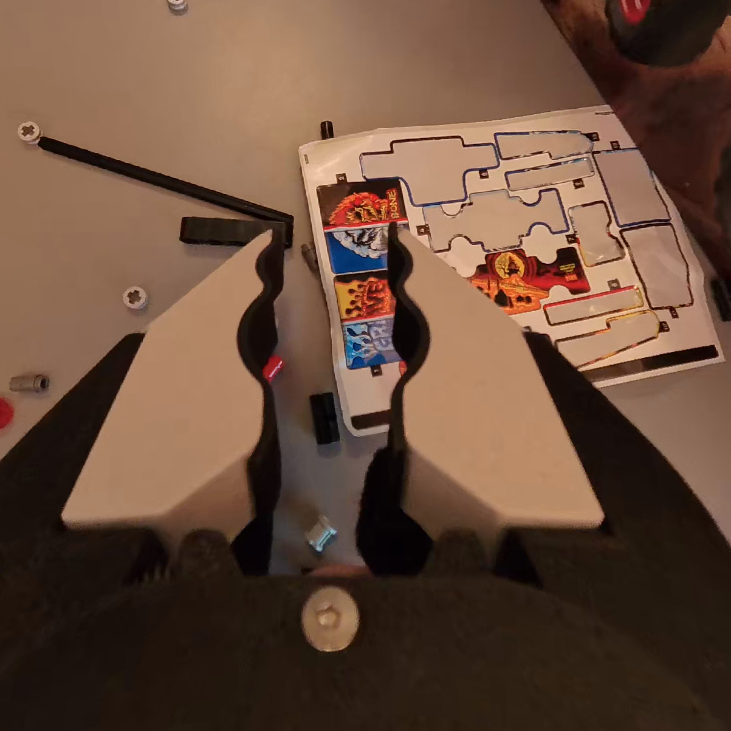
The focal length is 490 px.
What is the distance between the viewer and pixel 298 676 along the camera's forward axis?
0.167ft

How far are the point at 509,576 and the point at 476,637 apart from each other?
20 millimetres

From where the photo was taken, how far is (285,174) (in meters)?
0.17

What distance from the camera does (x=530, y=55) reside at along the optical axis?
18.6cm

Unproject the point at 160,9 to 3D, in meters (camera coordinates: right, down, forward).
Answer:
(-0.081, -0.141, 0.167)

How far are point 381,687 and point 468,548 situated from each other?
1.9 centimetres

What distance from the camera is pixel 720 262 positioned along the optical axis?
18.7 centimetres

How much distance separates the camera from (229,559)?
62 millimetres

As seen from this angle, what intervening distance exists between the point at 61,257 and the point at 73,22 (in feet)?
0.31

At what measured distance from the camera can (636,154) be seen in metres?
0.19

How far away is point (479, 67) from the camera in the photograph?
7.21 inches

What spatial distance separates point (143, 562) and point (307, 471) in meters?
0.11

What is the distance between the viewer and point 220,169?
16.9 centimetres

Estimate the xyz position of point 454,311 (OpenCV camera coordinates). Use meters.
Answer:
(0.018, -0.012, 0.100)

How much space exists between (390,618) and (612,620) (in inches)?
0.98

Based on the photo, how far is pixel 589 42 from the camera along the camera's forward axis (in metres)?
0.18

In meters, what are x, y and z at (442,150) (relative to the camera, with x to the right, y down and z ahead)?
(0.029, -0.084, 0.178)
